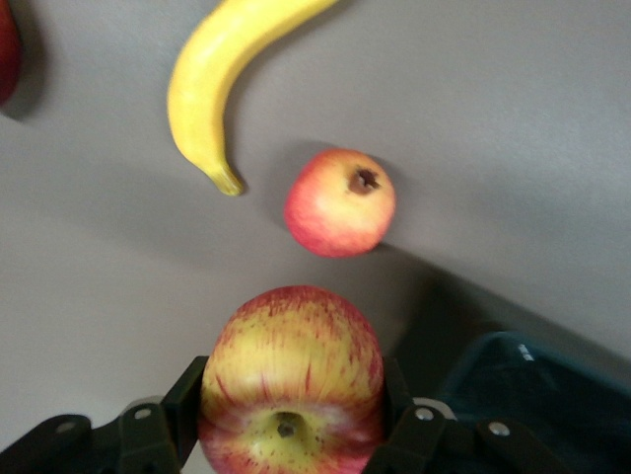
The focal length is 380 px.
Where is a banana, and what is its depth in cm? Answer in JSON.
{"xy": [240, 27], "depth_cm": 24.7}
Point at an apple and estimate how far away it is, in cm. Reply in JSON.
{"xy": [292, 380], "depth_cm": 11.6}
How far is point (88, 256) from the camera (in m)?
0.354
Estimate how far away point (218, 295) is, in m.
0.355
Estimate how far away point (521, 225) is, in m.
0.311
